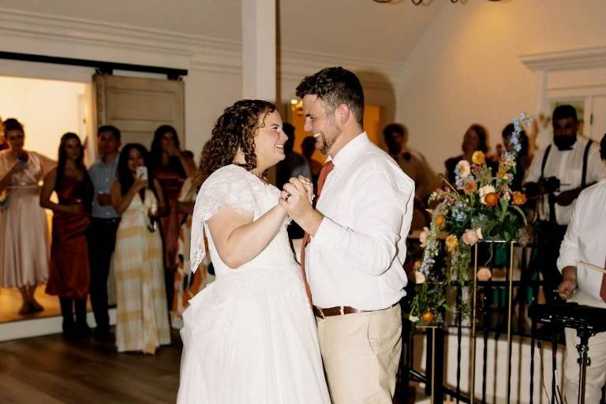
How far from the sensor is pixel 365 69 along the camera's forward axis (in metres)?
8.16

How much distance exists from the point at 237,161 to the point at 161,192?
125 inches

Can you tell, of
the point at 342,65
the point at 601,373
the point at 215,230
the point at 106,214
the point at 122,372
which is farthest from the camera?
the point at 342,65

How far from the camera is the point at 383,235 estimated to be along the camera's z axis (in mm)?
2037

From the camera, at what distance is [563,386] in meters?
3.64

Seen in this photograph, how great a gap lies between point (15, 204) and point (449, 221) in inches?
167

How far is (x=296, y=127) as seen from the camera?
11.2 metres

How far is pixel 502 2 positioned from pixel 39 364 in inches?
240

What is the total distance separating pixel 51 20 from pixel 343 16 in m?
3.14

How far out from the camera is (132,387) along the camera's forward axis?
166 inches

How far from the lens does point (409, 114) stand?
859cm

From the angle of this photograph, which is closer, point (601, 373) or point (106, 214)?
point (601, 373)

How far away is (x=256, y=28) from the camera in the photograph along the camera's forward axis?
5055 mm

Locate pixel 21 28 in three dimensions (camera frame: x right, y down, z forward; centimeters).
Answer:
(-230, -143, 532)

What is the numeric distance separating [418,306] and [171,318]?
330 cm

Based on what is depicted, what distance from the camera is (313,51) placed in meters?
7.42

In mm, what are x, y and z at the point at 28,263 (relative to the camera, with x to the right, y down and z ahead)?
(-2488, 560, 5871)

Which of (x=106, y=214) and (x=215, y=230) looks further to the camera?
(x=106, y=214)

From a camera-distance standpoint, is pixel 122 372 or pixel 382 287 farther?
pixel 122 372

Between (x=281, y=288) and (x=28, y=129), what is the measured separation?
7355 mm

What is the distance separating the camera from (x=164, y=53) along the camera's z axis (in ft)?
20.7

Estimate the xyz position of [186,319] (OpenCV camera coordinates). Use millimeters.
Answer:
(-425, 428, 2369)

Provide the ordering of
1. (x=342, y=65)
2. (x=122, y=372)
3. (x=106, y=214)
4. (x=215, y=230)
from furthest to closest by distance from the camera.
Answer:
(x=342, y=65) → (x=106, y=214) → (x=122, y=372) → (x=215, y=230)
